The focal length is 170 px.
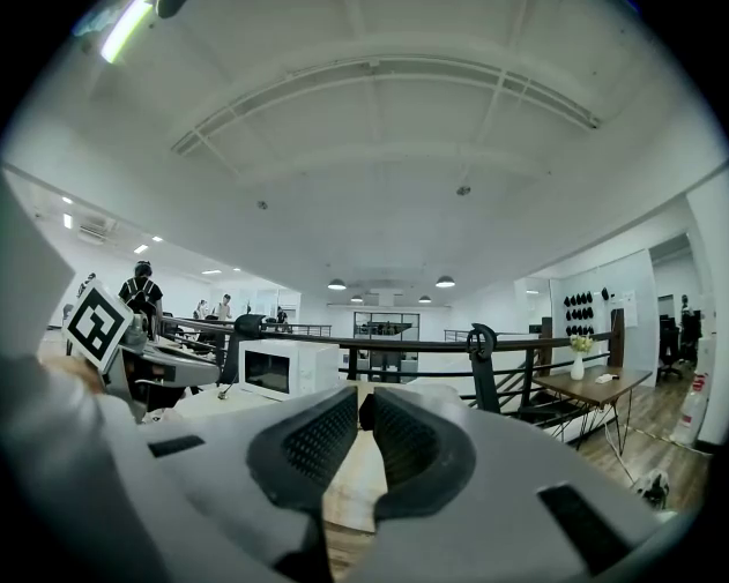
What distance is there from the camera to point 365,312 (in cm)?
766.9

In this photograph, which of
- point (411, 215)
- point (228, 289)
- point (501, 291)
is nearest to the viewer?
point (411, 215)

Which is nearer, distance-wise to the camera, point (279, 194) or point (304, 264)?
point (279, 194)

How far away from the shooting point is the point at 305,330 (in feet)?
20.23

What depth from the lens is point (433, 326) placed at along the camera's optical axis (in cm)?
715.3

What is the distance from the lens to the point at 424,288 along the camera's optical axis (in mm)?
6844

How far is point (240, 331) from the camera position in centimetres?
112.1

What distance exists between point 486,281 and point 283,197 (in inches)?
204.38

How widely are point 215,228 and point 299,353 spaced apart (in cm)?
322.1

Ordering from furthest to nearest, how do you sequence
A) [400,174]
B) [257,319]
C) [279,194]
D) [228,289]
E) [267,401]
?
1. [228,289]
2. [279,194]
3. [400,174]
4. [257,319]
5. [267,401]

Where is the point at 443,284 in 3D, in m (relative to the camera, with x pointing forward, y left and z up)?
(4.255, -2.010, 0.190)

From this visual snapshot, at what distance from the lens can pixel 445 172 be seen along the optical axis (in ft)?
7.66

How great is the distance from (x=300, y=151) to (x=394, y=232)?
99.54 inches

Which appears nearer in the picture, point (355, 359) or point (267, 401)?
point (267, 401)

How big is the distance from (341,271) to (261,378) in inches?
213.05

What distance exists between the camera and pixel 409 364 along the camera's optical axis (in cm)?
714.0

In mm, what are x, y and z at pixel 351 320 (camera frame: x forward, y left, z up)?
(7680, 568, -1289)

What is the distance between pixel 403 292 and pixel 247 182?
6.05 m

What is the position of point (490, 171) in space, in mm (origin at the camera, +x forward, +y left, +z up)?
(2108, -1962, 1916)

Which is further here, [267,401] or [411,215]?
[411,215]

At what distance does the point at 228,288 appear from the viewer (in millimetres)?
5834

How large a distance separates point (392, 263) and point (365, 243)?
131.7 cm

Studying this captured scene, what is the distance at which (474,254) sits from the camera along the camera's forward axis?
431.6 cm
